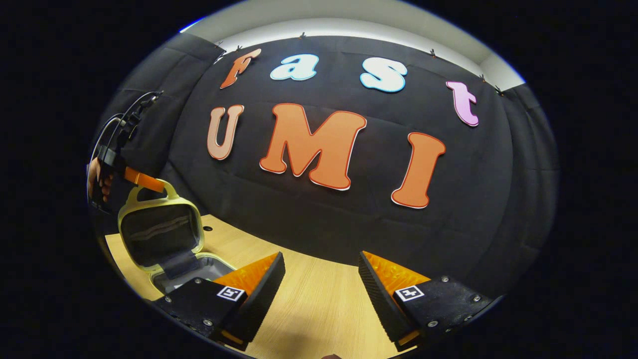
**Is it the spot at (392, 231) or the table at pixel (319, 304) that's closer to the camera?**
the table at pixel (319, 304)

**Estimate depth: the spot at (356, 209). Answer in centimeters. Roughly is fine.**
about 56 cm

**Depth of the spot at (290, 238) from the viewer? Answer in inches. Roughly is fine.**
about 25 in

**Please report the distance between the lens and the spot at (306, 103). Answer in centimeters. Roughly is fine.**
about 54 cm

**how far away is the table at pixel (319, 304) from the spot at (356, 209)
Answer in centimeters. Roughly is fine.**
about 40 cm

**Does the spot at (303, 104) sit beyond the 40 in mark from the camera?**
no

